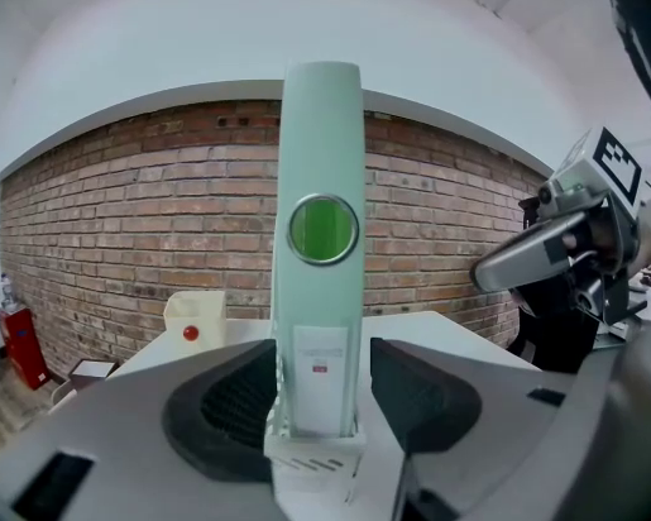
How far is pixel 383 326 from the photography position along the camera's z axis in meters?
0.51

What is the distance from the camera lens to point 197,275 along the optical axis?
21.77 inches

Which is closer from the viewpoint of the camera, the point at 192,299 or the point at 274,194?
the point at 192,299

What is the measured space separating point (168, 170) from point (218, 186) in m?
0.20

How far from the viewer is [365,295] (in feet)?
2.11

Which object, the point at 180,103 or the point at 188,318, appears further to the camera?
the point at 180,103

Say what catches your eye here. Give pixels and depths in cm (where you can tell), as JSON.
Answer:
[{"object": "folder", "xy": [320, 180], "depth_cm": 7.4}, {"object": "red fire extinguisher", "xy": [20, 345]}, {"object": "brick wall", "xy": [104, 216]}]

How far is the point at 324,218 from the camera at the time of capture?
7.5 cm

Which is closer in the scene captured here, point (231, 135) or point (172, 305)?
point (172, 305)

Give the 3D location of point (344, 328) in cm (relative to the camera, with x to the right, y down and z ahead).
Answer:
(0.8, 3.0, 8.2)

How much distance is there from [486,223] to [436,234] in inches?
11.82

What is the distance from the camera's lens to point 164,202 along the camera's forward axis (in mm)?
509

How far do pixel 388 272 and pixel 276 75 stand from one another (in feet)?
2.32

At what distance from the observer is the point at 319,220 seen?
0.247 feet

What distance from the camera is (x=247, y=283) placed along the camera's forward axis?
22.79 inches

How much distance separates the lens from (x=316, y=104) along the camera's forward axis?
7.0cm

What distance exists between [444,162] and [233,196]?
788 millimetres

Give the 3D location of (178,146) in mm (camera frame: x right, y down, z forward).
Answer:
(-503, -383, 490)
